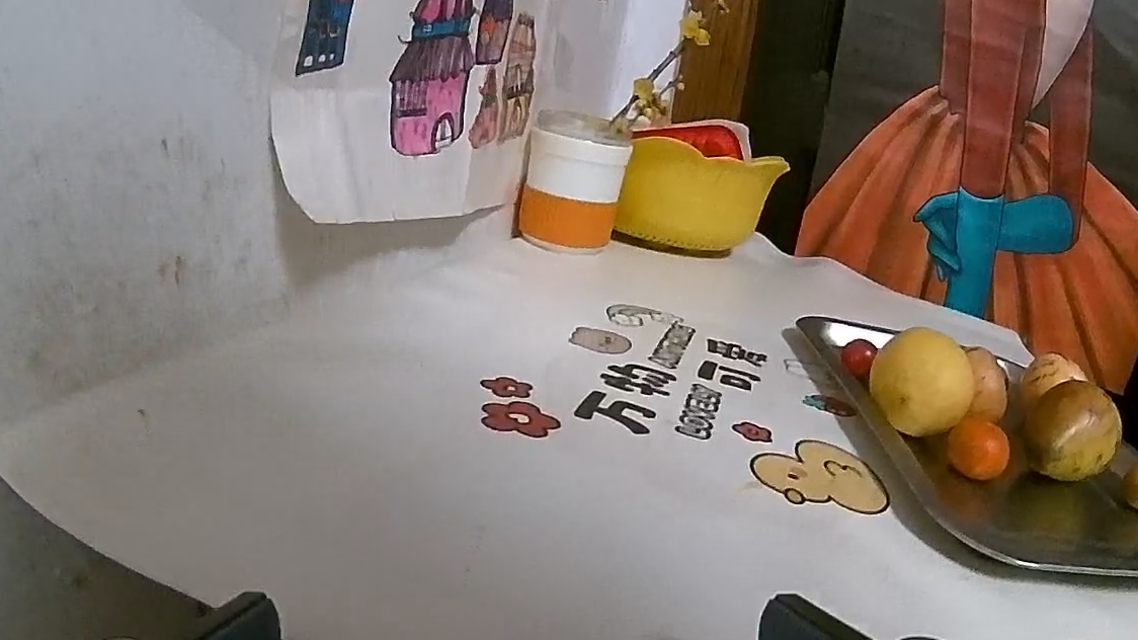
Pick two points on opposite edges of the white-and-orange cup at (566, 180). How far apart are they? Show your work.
Physical span: about 7.7 cm
Edge pixels: (525, 172), (619, 191)
Span in pixels = sqrt((619 - 525)^2 + (191 - 172)^2) = 96 px
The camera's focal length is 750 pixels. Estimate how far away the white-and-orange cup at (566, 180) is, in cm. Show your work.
Depth = focal length * physical span / span in pixels = 750 * 7.7 / 96 = 60.2 cm
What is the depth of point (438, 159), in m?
0.434
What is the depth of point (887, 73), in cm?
86.0
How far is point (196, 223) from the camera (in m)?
0.283
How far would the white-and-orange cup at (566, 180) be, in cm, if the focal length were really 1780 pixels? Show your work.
Depth = focal length * physical span / span in pixels = 1780 * 7.7 / 96 = 142.8 cm
